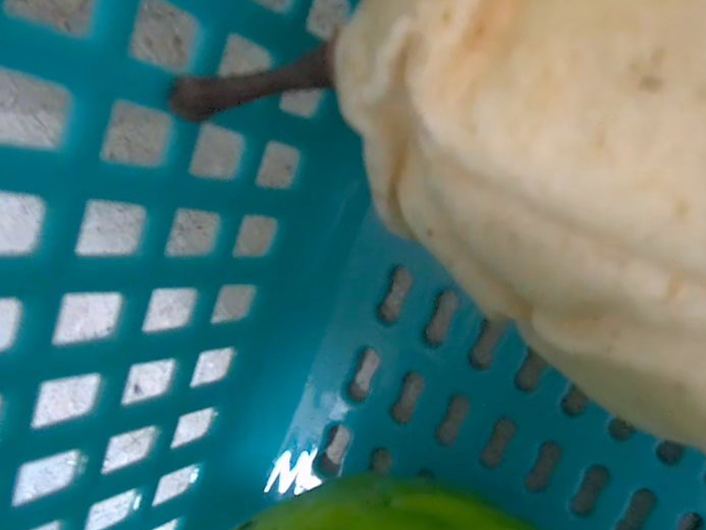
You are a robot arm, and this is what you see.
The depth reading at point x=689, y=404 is 5.8 centimetres.
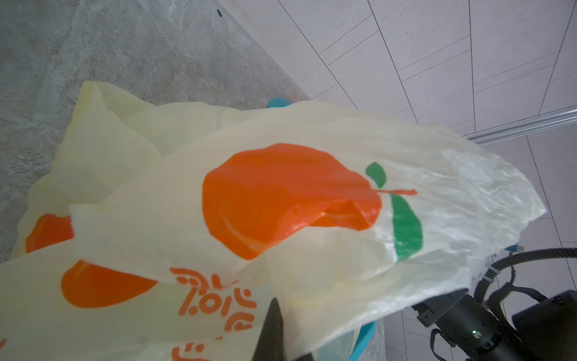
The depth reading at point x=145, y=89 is 24.1 centimetres.
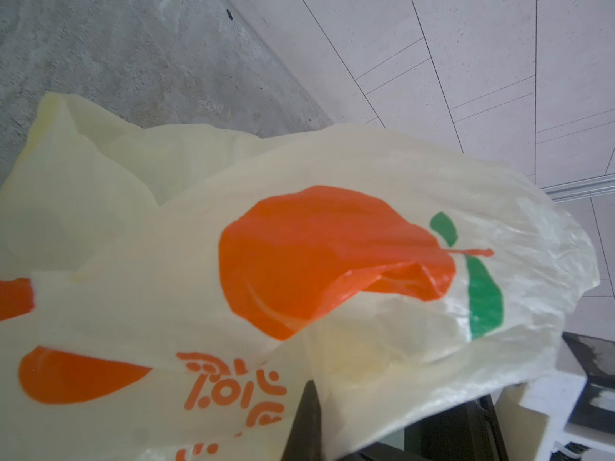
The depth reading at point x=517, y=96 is 47.2 centimetres.
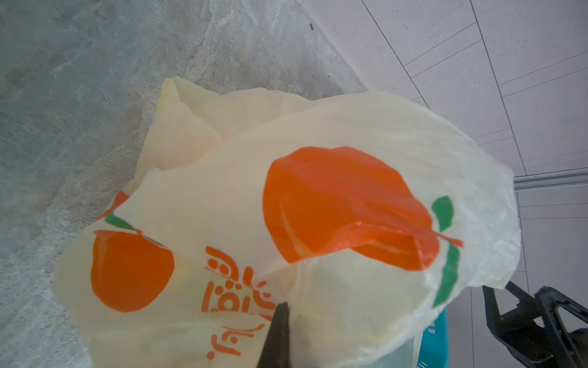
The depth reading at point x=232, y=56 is 27.2 centimetres.
